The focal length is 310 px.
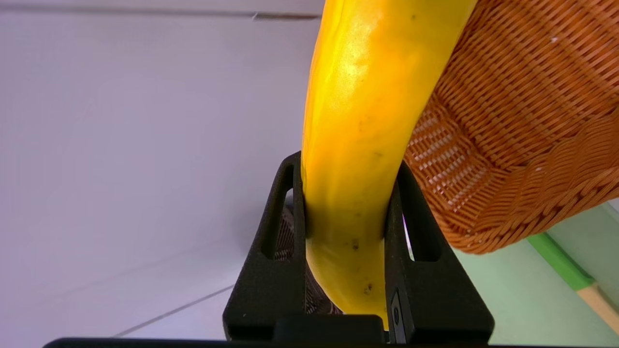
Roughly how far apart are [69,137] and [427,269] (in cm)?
25.3

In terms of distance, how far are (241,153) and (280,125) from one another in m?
0.05

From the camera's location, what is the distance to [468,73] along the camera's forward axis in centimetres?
29.3

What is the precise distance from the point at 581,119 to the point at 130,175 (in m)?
0.38

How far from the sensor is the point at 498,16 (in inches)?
10.35

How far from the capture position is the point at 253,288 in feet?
0.24

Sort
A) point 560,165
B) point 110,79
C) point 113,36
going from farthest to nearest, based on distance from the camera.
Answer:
point 560,165 → point 110,79 → point 113,36

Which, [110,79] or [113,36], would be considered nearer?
[113,36]

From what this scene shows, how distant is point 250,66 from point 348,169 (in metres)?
0.19

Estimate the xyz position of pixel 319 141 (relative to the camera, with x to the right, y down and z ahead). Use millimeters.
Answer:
(2, -10, 87)

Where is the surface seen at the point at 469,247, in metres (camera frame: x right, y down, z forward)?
(0.127, 0.057, 0.251)

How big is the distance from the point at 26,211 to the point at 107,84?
0.15 m

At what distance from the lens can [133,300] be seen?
0.57 metres

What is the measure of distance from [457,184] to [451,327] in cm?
25.2

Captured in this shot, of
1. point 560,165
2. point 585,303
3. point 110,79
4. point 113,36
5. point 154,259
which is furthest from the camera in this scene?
point 154,259

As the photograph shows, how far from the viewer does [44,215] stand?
27.8 centimetres

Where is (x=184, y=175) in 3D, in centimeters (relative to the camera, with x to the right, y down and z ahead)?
(-13.3, 0.0, 32.7)

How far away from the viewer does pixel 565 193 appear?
18.9cm

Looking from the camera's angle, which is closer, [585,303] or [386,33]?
[386,33]

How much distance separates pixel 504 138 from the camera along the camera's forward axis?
0.28 m

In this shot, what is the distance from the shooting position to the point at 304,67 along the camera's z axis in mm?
276

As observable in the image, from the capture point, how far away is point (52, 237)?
1.017ft
